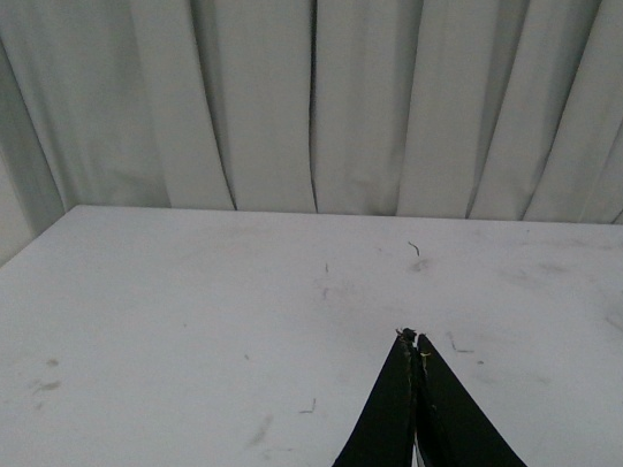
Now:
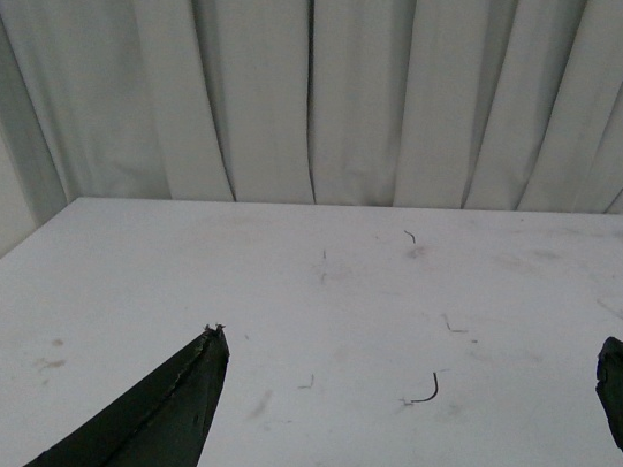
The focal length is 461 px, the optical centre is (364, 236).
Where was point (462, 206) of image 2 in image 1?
[467, 216]
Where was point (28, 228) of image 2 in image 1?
[24, 238]
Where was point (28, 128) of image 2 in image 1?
[23, 136]
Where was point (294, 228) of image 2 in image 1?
[295, 238]
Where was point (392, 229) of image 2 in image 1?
[395, 240]
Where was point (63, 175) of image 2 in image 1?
[61, 183]
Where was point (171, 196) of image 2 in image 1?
[170, 204]
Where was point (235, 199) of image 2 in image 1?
[236, 208]
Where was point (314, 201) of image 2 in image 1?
[316, 211]
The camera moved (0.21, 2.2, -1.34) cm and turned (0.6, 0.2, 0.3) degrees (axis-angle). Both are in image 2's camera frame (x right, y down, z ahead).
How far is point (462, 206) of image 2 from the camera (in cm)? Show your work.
In image 1: (467, 216)
Lens distortion: small
Without the rotation = (467, 216) rotated by (-0.6, -0.2, -0.3) degrees = (465, 220)
Disparity in y = 220 - 206 = 14 px
Pixels from centre = 220 - 236 = -16 px
Depth = (focal length * move down - pixels from centre * move ahead) / disparity = (461 * 2.2 - (-16) * (-1.34)) / 14 = (1014.2 - 21.44) / 14 = 992.76 / 14 = 70.9 cm
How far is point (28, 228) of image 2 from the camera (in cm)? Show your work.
In image 1: (24, 238)
Lens distortion: small
Without the rotation = (24, 238) rotated by (-0.6, -0.2, -0.3) degrees = (21, 245)
Disparity in y = 245 - 228 = 17 px
Pixels from centre = 245 - 236 = 9 px
Depth = (focal length * move down - pixels from centre * move ahead) / disparity = (461 * 2.2 - 9 * (-1.34)) / 17 = (1014.2 - (-12.06)) / 17 = 1026.26 / 17 = 60.4 cm
